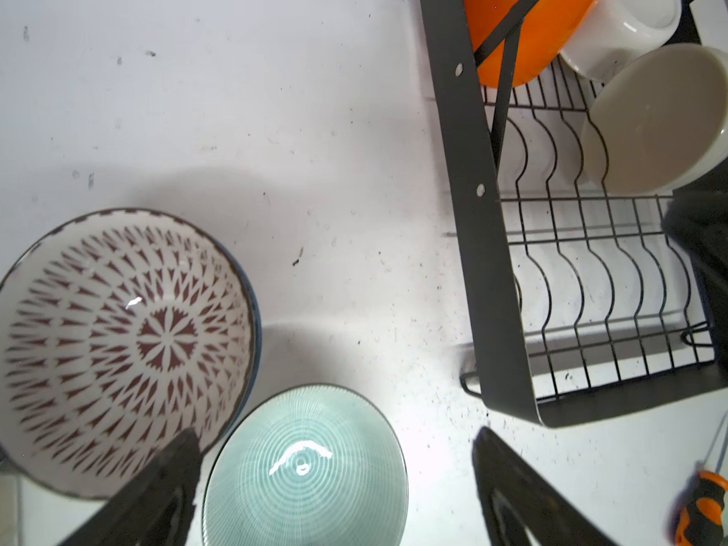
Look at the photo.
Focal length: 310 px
Out of the surface at (59,392) and the surface at (624,520), closest to the camera is the surface at (59,392).
The surface at (452,396) appears at a camera distance of 26.8 cm.
The z-distance from the camera to the surface at (644,191) is 29.5 cm.
Seen from the camera, of the surface at (383,180) and the surface at (277,449) the further one is the surface at (383,180).
